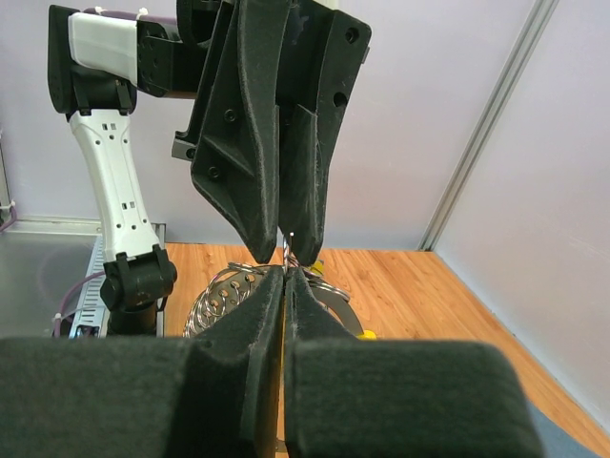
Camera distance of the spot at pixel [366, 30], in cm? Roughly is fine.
~18 cm.
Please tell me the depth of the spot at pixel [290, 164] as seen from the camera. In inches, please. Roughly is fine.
~7 in.
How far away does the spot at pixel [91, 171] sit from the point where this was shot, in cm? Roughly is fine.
~47 cm.
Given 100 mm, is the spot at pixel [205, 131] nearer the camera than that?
No.
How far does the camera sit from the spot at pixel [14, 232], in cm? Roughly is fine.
~69 cm.
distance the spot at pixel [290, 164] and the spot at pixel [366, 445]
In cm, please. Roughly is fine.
~16 cm.
